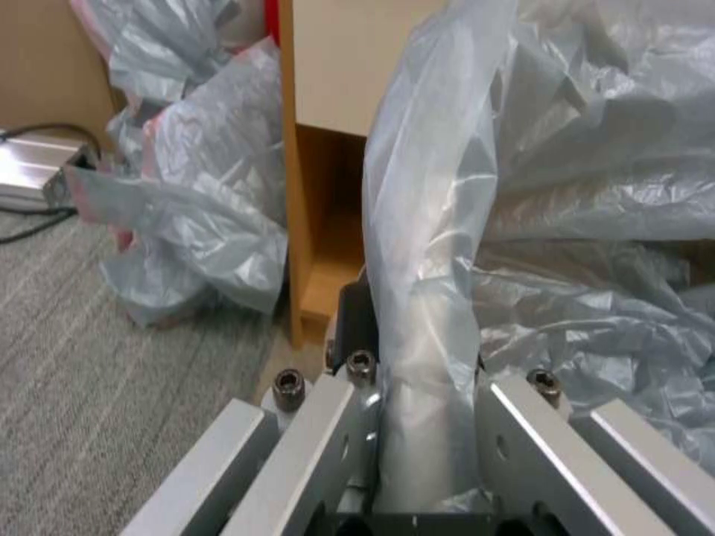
Estimate how far from the lens the spot at pixel column 209, row 229 is. Give it in centimetres. Leave out the unit. -> 44.3
Of the spot at pixel column 97, row 126 and the spot at pixel column 134, row 256, is the latter farther from the camera? -> no
I'm trying to figure out how much farther back the spot at pixel column 13, row 262 is than the spot at pixel column 145, row 316. Any idea? Give it in centimetres. Leave out the unit. -> 8.8
The spot at pixel column 74, row 157 is how far from the camera? Give it in centimetres. Leave out the unit. -> 70.4
What distance separates the spot at pixel column 172, row 34 from the camera? Give it in centimetres. Leave out the unit. -> 65.3
How far is the spot at pixel column 13, row 262 from the spot at pixel column 74, row 157? Give it in centimetres. Leave out the unit. -> 19.8
